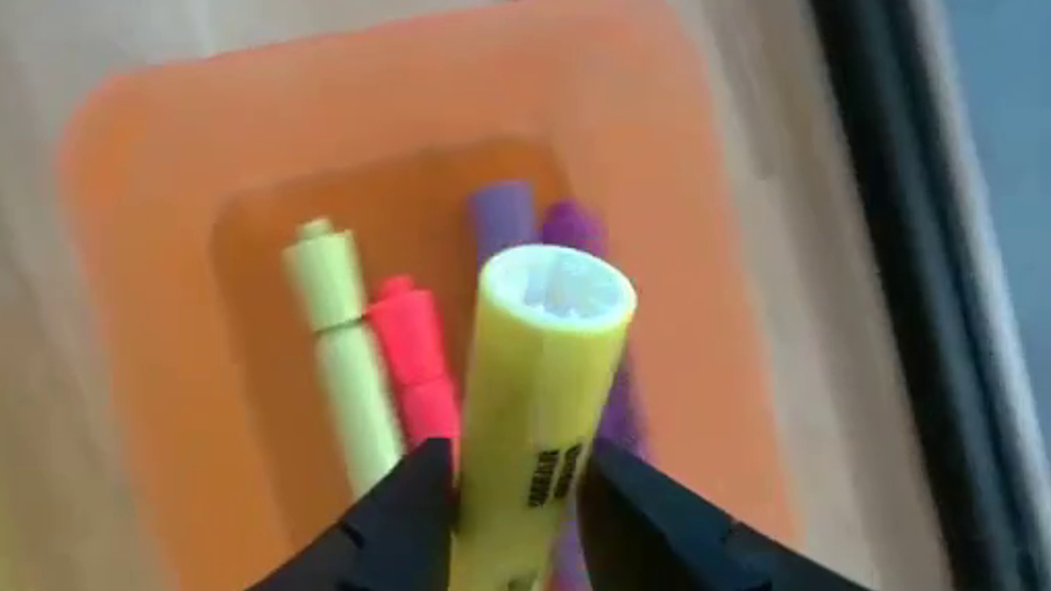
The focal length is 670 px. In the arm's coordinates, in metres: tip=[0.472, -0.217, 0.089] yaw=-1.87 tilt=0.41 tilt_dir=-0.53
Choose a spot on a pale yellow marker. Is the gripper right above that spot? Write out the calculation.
Pale yellow marker: pixel (343, 348)
Where the gripper would land: (518, 464)
Gap right in the picture ~ -0.033 m
Gap up in the picture ~ 0.021 m
Picture right, in the arm's axes = (cos(yaw), sin(yaw)) = (cos(-1.87), sin(-1.87)) = (-0.295, -0.956)
Picture up, in the arm's axes = (-sin(yaw), cos(yaw)) = (0.956, -0.295)
Move = gap right * picture right + gap up * picture up = -0.033 * (-0.295, -0.956) + 0.021 * (0.956, -0.295) = (0.030, 0.025) m
Goal = tip + move = (0.472, -0.217) + (0.030, 0.025) = (0.502, -0.192) m
Distance to move = sqrt(0.030**2 + 0.025**2) = 0.039 m
Lined up (within 0.02 m)? 0.039 >= 0.02, so no
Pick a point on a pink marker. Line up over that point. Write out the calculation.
Pink marker: pixel (420, 368)
Where the gripper would land: (518, 464)
Gap right in the picture ~ -0.014 m
Gap up in the picture ~ 0.017 m
Picture right, in the arm's axes = (cos(yaw), sin(yaw)) = (cos(-1.87), sin(-1.87)) = (-0.295, -0.956)
Picture up, in the arm's axes = (-sin(yaw), cos(yaw)) = (0.956, -0.295)
Move = gap right * picture right + gap up * picture up = -0.014 * (-0.295, -0.956) + 0.017 * (0.956, -0.295) = (0.020, 0.008) m
Goal = tip + move = (0.472, -0.217) + (0.020, 0.008) = (0.492, -0.209) m
Distance to move = sqrt(0.020**2 + 0.008**2) = 0.022 m
Lined up to begin with (within 0.02 m)? 0.022 >= 0.02, so no
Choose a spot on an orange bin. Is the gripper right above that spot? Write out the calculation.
Orange bin: pixel (137, 182)
Where the gripper would land: (518, 464)
Gap right in the picture ~ -0.090 m
Gap up in the picture ~ 0.068 m
Picture right, in the arm's axes = (cos(yaw), sin(yaw)) = (cos(-1.87), sin(-1.87)) = (-0.295, -0.956)
Picture up, in the arm's axes = (-sin(yaw), cos(yaw)) = (0.956, -0.295)
Move = gap right * picture right + gap up * picture up = -0.090 * (-0.295, -0.956) + 0.068 * (0.956, -0.295) = (0.092, 0.066) m
Goal = tip + move = (0.472, -0.217) + (0.092, 0.066) = (0.564, -0.151) m
Distance to move = sqrt(0.092**2 + 0.066**2) = 0.113 m
Lined up (within 0.02 m)? 0.113 >= 0.02, so no
